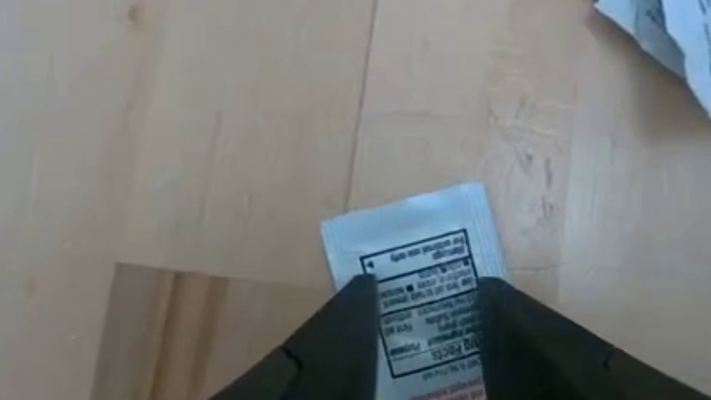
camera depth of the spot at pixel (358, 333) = 8 cm
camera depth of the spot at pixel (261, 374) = 7 cm
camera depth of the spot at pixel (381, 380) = 11 cm
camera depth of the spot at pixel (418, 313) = 11 cm
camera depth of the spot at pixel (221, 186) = 11 cm
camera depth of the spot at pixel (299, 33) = 12 cm
